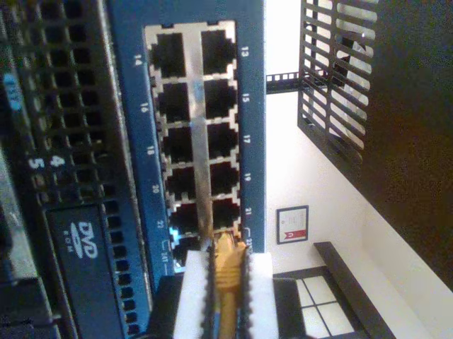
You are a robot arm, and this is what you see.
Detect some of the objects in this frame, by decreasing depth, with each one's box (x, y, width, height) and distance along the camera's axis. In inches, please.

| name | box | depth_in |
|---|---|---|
| window | [276, 266, 92, 73] | 155.9 |
| black slatted rack panel | [298, 0, 79, 176] | 17.9 |
| blue network switch | [0, 0, 265, 339] | 5.3 |
| black slatted rack panel | [8, 0, 131, 335] | 4.8 |

